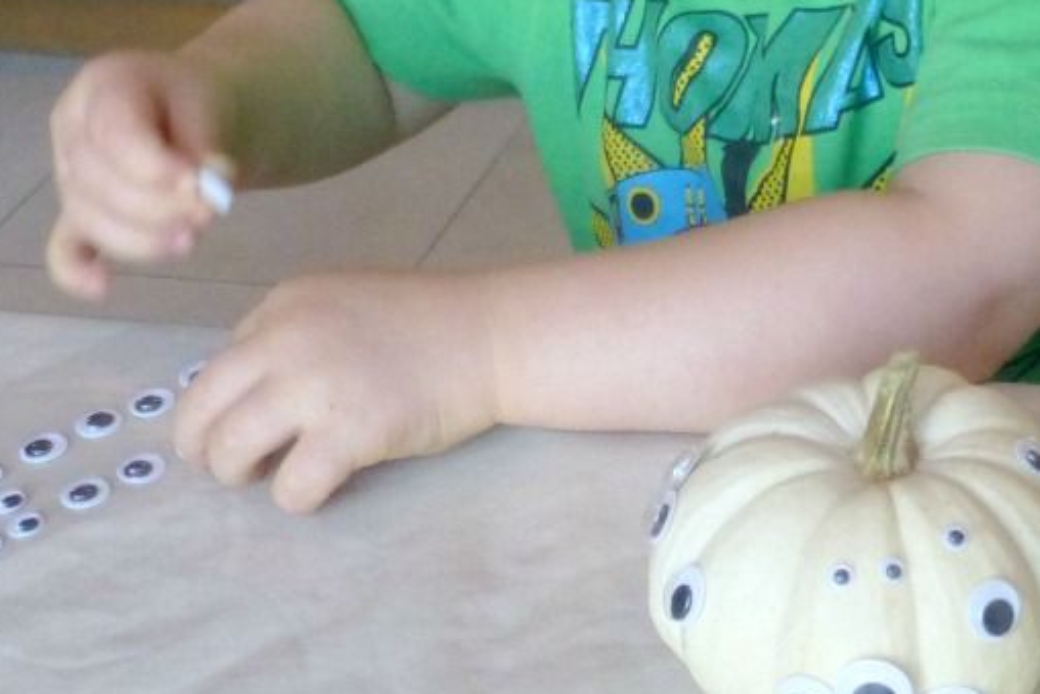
Can you estimate how long the pumpkin stem is in cm?
=> 3.0 cm.
Estimate how far from the lens the pumpkin stem is. (Unit: cm)
=> 57.7 cm.
How wide should I open the fingers to get around the pumpkin stem in cm?
=> 1.0 cm.
